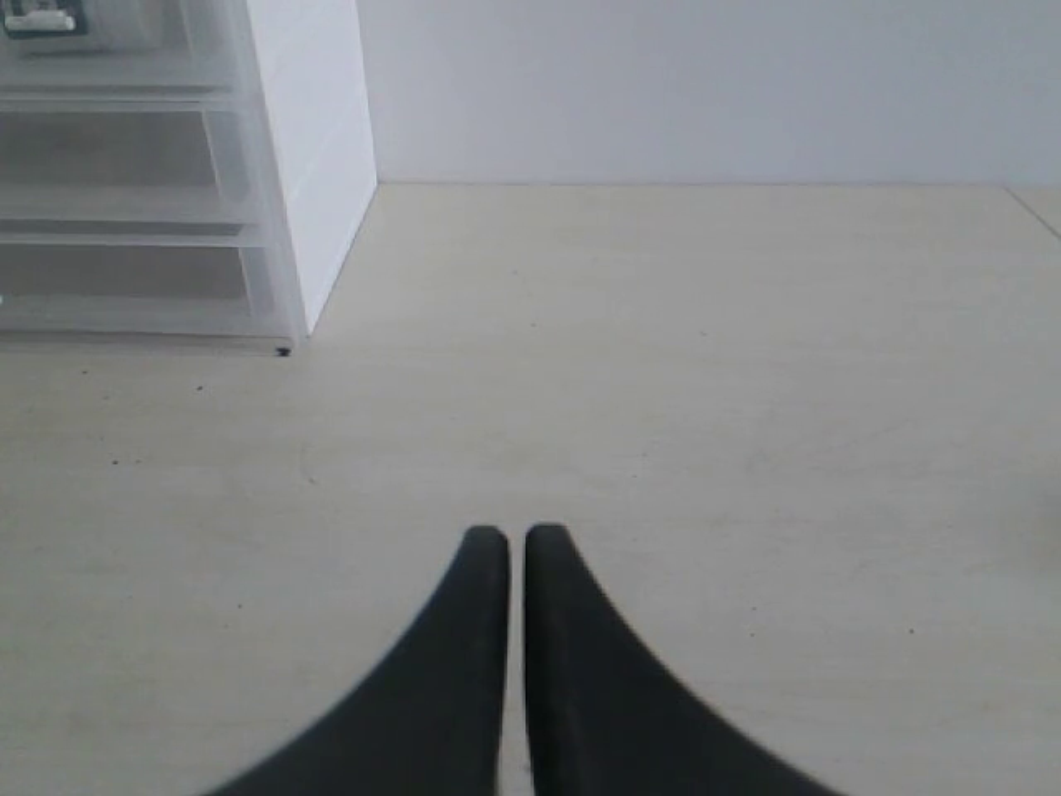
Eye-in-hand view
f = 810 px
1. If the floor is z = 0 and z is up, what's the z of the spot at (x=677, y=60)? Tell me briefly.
The spot at (x=677, y=60) is 102 mm above the floor.
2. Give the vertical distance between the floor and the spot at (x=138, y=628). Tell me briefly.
Measured up from the floor, the spot at (x=138, y=628) is at 0 mm.
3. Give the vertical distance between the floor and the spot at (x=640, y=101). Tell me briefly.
The spot at (x=640, y=101) is 71 mm above the floor.
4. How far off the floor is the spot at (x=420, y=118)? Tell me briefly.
The spot at (x=420, y=118) is 56 mm above the floor.
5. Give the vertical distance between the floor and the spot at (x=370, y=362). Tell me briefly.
Measured up from the floor, the spot at (x=370, y=362) is at 0 mm.
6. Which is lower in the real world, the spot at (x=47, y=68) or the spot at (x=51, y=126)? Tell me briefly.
The one that's lower is the spot at (x=51, y=126).
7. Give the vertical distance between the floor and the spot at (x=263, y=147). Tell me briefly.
Relative to the floor, the height of the spot at (x=263, y=147) is 120 mm.
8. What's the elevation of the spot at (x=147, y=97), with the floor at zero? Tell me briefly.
Measured up from the floor, the spot at (x=147, y=97) is at 146 mm.
